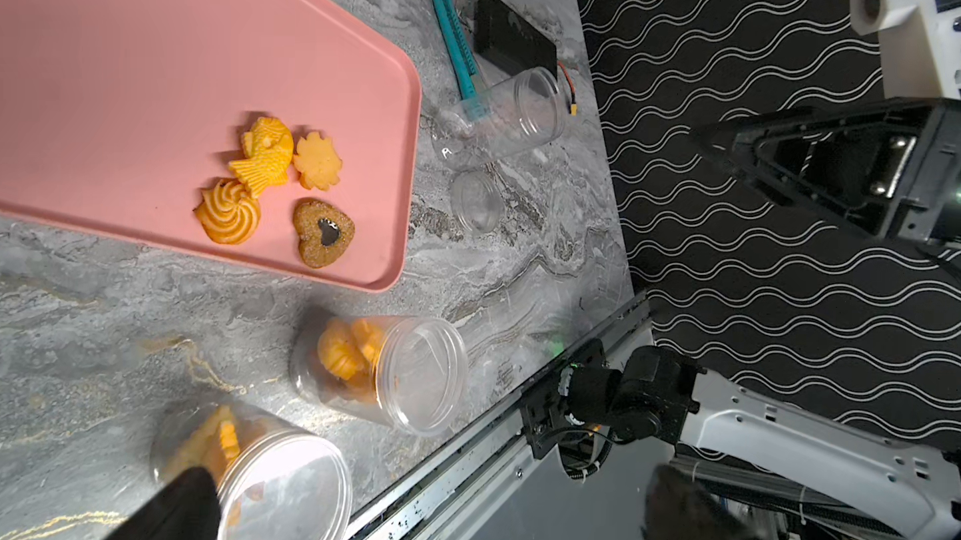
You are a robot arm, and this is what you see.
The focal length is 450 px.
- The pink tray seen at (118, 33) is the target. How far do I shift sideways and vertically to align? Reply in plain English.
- That's 0.192 metres to the left and 0.072 metres up.
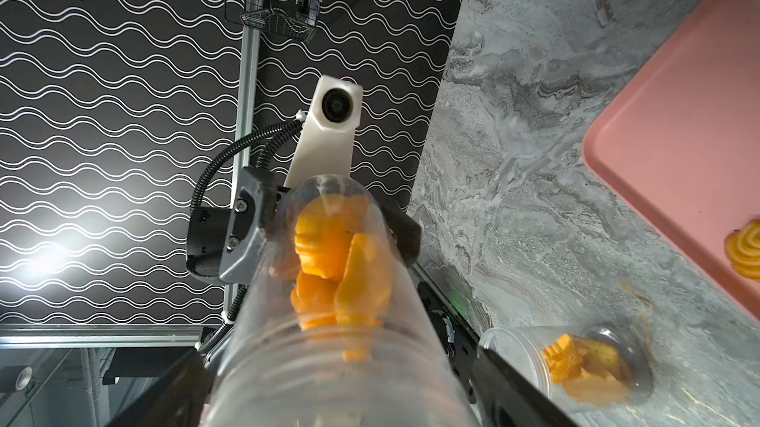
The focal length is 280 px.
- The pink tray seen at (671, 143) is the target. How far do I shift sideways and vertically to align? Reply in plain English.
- That's 0.279 metres to the right and 0.024 metres up.
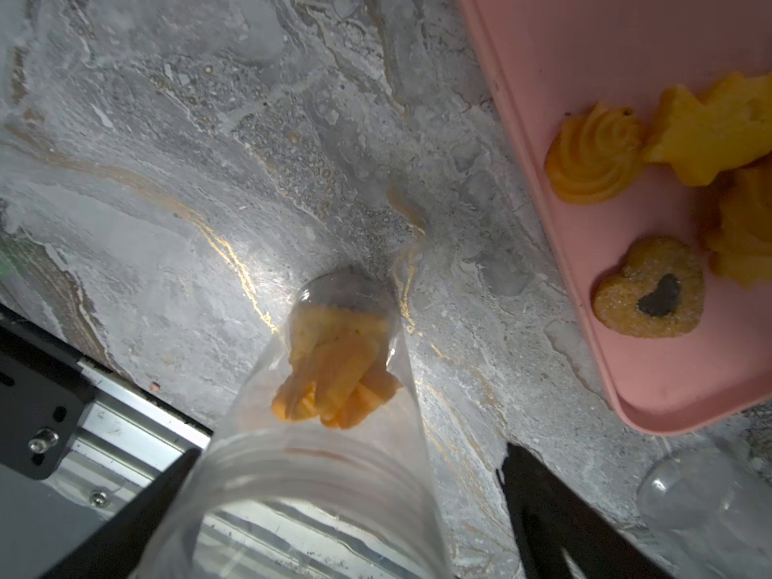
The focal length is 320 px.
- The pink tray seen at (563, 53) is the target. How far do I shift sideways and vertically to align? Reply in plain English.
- That's 0.087 metres to the right and 0.108 metres up.
